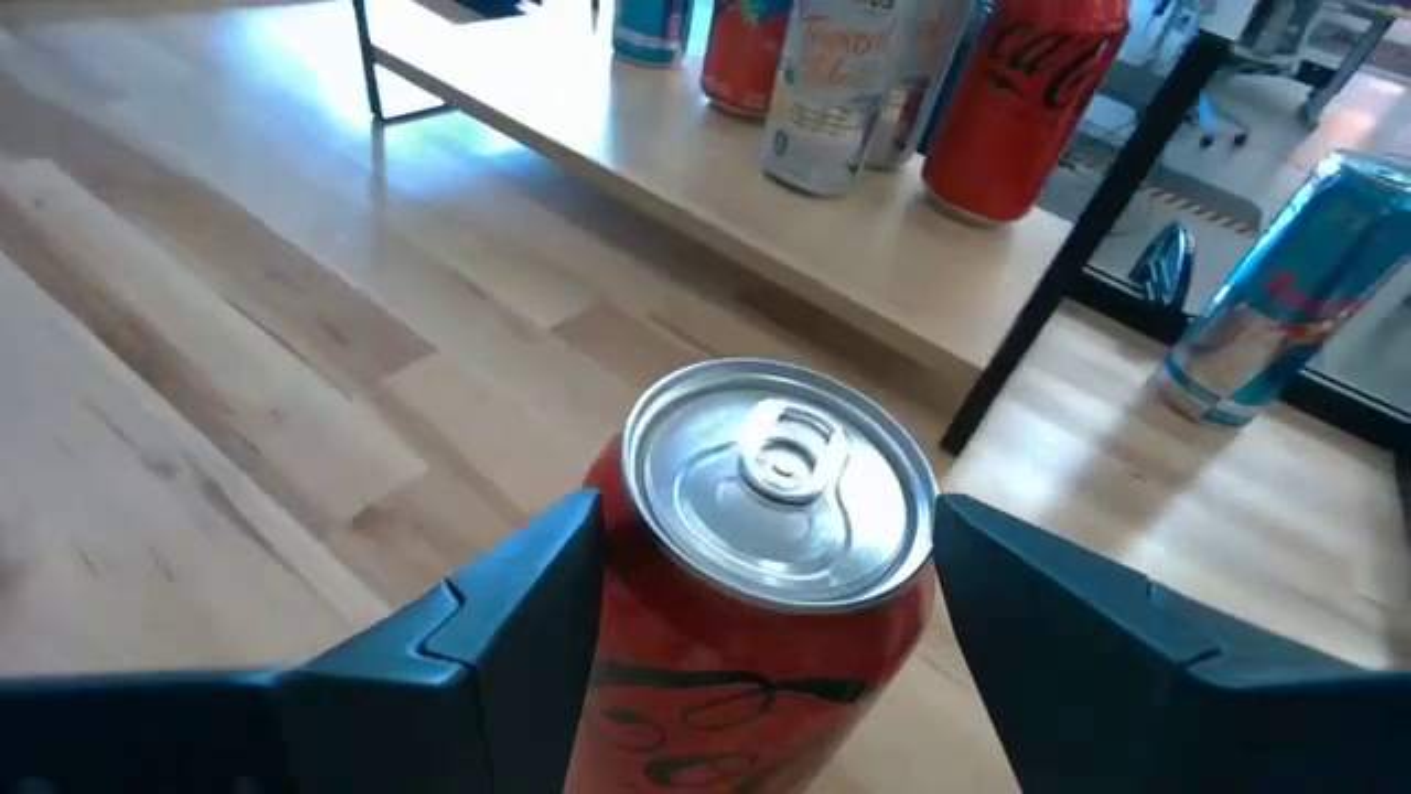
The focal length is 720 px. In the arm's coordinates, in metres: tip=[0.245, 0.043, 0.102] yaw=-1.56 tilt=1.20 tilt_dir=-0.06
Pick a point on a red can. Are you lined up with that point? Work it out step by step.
Red can: pixel (761, 578)
Spot straight below the gripper: (788, 521)
Offset right in the image ≈ -0.005 m
Offset up in the image ≈ -0.014 m
Image right, in the arm's axes = (cos(yaw), sin(yaw)) = (cos(-1.56), sin(-1.56)) = (0.011, -1.000)
Image up, in the arm's axes = (-sin(yaw), cos(yaw)) = (1.000, 0.011)
Move = offset right * image right + offset up * image up = -0.005 * (0.011, -1.000) + (-0.014) * (1.000, 0.011) = (-0.014, 0.005) m
Target = tip + move = (0.245, 0.043) + (-0.014, 0.005) = (0.231, 0.048) m
Distance to move = sqrt((-0.014)^2 + 0.005^2) = 0.015 m
Lined up (within 0.02 m)? 0.015 < 0.02, so yes
